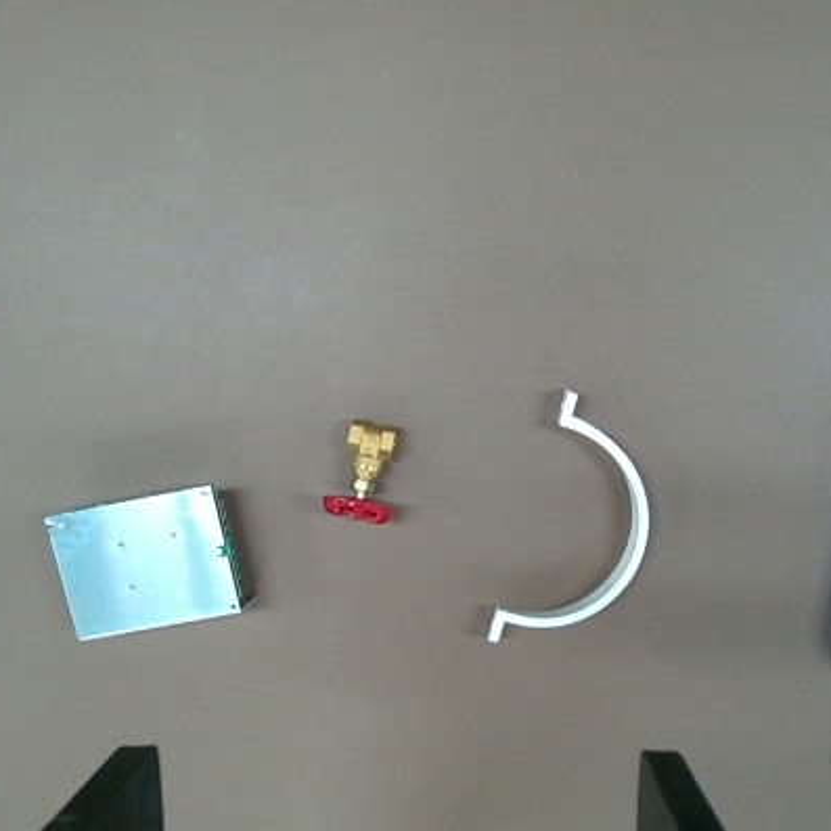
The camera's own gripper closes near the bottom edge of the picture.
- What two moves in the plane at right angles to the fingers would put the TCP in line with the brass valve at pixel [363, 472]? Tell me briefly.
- Correction is 5.5 cm left and 3.6 cm up.
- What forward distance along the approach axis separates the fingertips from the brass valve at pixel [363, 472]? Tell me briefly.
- 43.8 cm forward.
